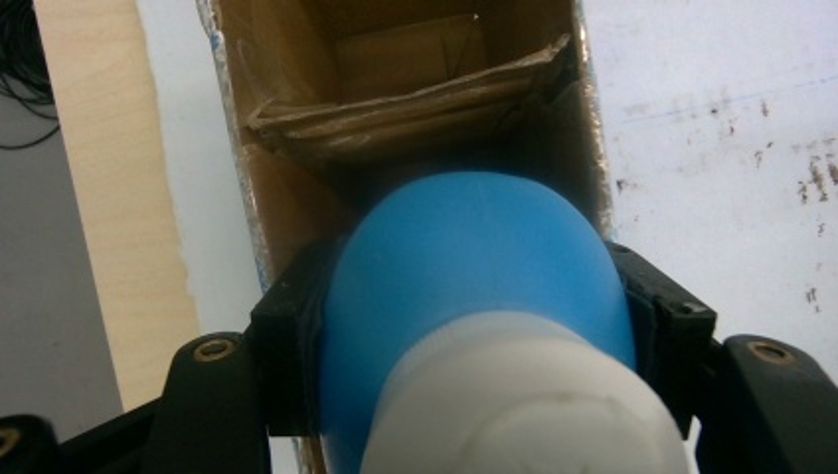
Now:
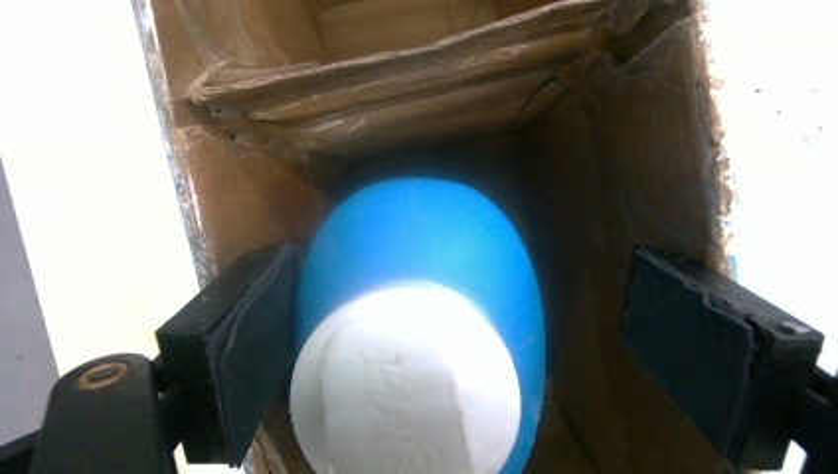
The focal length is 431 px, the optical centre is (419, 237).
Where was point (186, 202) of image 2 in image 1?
[247, 196]
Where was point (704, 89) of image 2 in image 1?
[588, 128]
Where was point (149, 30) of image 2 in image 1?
[225, 81]
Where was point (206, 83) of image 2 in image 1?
[259, 116]
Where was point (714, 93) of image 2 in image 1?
[593, 131]
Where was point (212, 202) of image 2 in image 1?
[262, 195]
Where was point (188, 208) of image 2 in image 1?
[248, 200]
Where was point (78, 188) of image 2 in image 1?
[129, 186]
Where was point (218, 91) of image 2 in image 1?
[268, 122]
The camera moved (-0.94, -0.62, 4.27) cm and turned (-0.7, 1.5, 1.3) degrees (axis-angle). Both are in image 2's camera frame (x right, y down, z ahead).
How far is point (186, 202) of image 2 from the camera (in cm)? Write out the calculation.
Match in image 1: (247, 196)
Lens distortion: small
Corrected for the turn = (247, 196) rotated by (0.7, -1.5, -1.3) degrees = (233, 194)
Disparity in x = 233 − 186 = 47 px
Pixels from centre = 233 − 419 = -186 px
Depth = (focal length × move right − pixels from centre × move ahead) ÷ disparity = (431 × (-0.94) − (-186) × 4.27) ÷ 47 = (-405.14 − (-794.22)) ÷ 47 = 389.08 ÷ 47 = 8.3 cm
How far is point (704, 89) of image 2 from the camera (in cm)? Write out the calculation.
Match in image 1: (588, 128)
Lens distortion: small
Corrected for the turn = (588, 128) rotated by (0.7, -1.5, -1.3) degrees = (573, 120)
Disparity in x = 573 − 704 = -131 px
Pixels from centre = 573 − 419 = 154 px
Depth = (focal length × move right − pixels from centre × move ahead) ÷ disparity = (431 × (-0.94) − 154 × 4.27) ÷ (-131) = (-405.14 − 657.58) ÷ (-131) = -1062.72 ÷ (-131) = 8.1 cm
